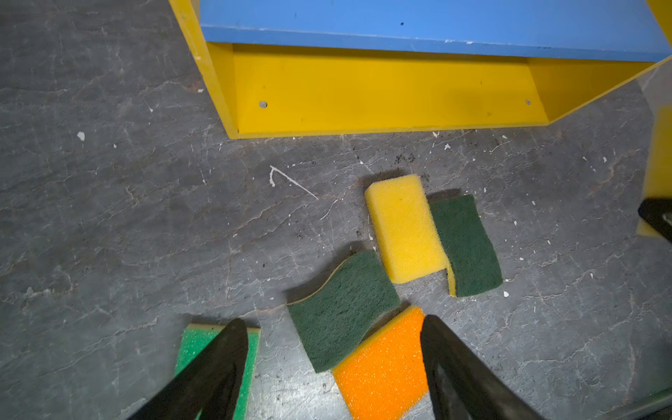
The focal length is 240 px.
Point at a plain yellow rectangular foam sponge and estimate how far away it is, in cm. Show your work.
Position in the image: (411, 250)
Edges: (376, 237), (432, 218)
Apparent span = √((432 − 376)² + (237 − 218)²) = 59 px
Physical span ≈ 7.3 cm
Distance = focal length × physical span ÷ apparent span = 240 × 7.3 ÷ 59 = 29.7 cm
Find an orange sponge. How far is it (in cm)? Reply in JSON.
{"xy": [381, 378], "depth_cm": 23.8}
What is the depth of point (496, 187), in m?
0.35
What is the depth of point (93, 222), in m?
0.24
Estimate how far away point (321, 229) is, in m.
0.28
